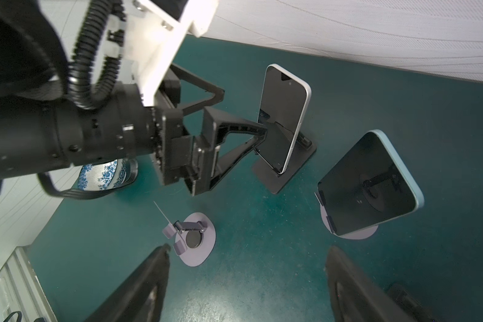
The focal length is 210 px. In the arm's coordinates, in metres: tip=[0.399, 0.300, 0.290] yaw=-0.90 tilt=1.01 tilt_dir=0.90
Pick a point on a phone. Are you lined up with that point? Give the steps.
Phone: at (286, 94)
Where the gripper would land if lowered straight down: (304, 258)
Error right in the picture ≈ 0.018 m, after correcting for the viewing angle (in raw pixels, the point is left of the landing spot)
Error up in the picture ≈ 0.168 m
Picture right, in the arm's axes = (cos(yaw), sin(yaw)) = (cos(-0.90), sin(-0.90)) = (0.622, -0.783)
Picture up, in the arm's axes = (-sin(yaw), cos(yaw)) = (0.783, 0.622)
Move = error right × picture right + error up × picture up = 0.018 × (0.622, -0.783) + 0.168 × (0.783, 0.622) = (0.143, 0.090) m
New position = tip + move = (0.399, 0.300) + (0.143, 0.090) = (0.542, 0.390) m
Distance to move = √(0.143² + 0.090²) = 0.169 m
Lined up (within 0.02 m)? 0.169 ≥ 0.02, so no
